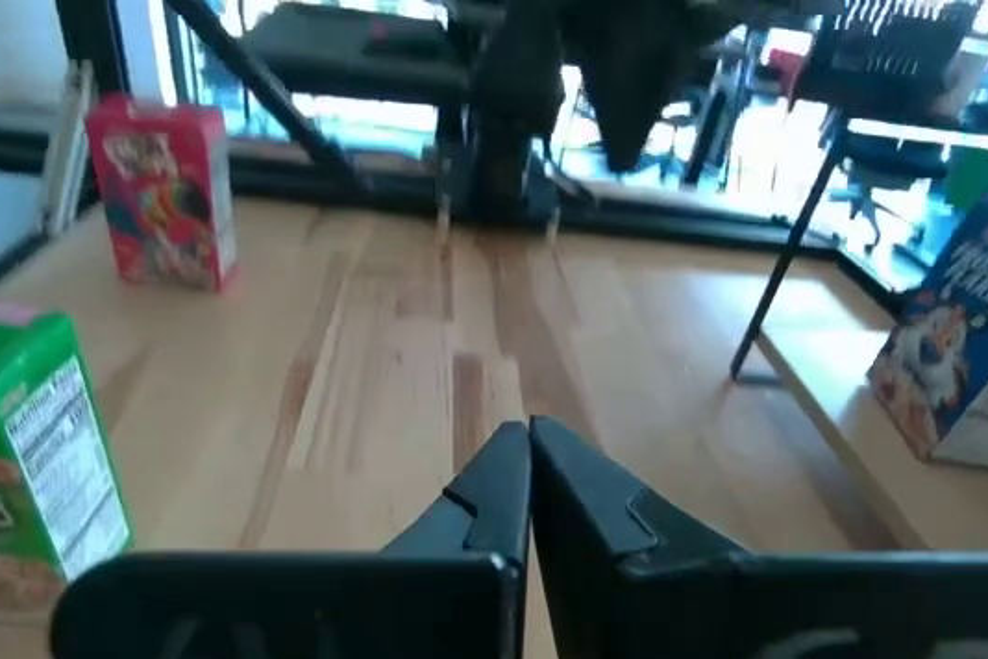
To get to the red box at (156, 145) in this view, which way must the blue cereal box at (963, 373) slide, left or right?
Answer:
left
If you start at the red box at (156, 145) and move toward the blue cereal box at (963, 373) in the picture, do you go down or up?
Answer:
down
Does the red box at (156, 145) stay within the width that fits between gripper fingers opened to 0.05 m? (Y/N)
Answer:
N
